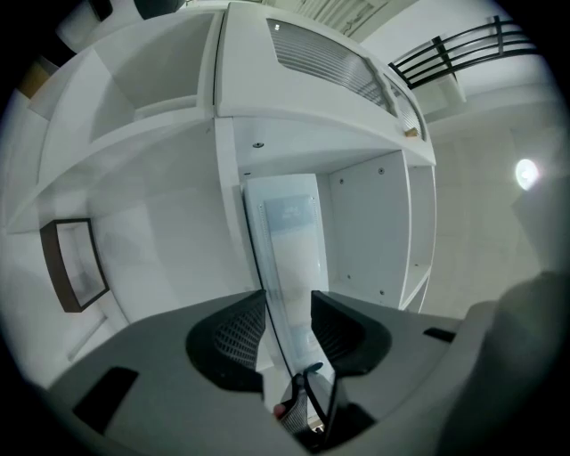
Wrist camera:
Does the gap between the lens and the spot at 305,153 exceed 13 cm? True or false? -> true
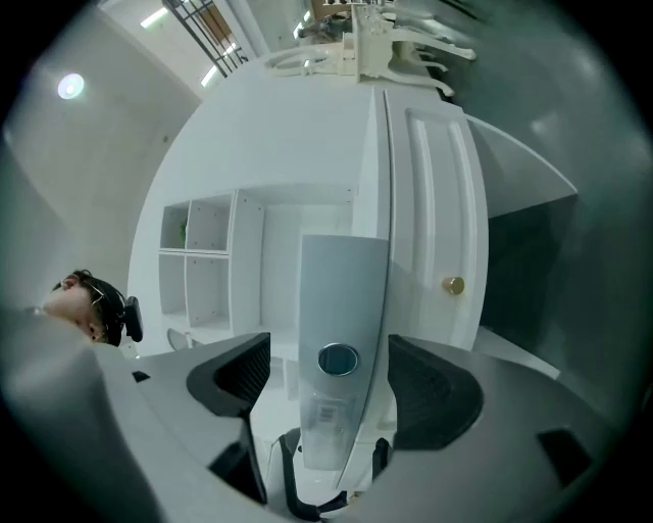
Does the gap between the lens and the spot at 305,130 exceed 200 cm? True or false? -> false
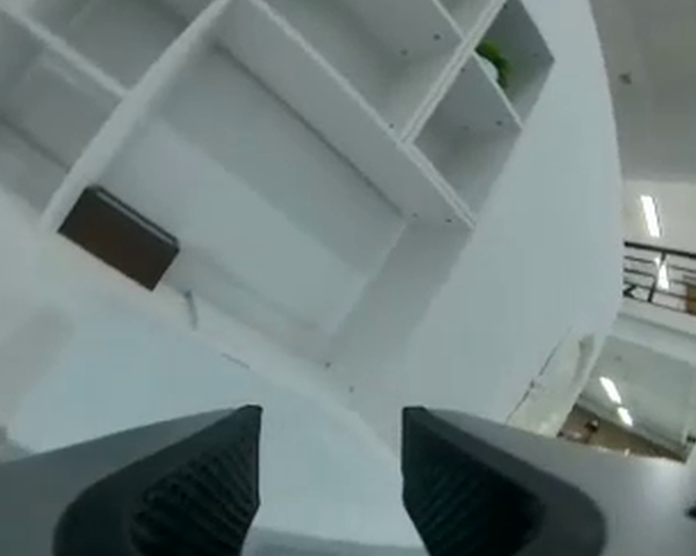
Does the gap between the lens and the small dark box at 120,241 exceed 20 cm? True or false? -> true
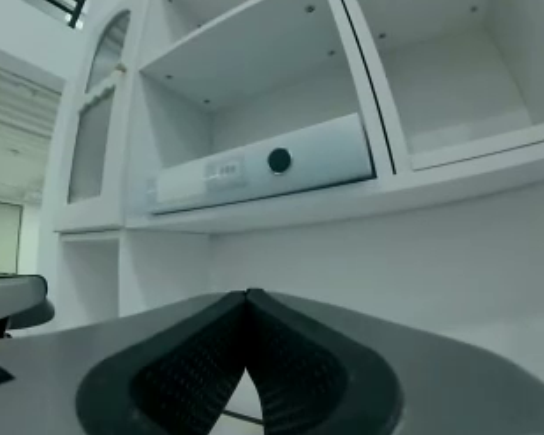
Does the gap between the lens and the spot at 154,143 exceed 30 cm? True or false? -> true
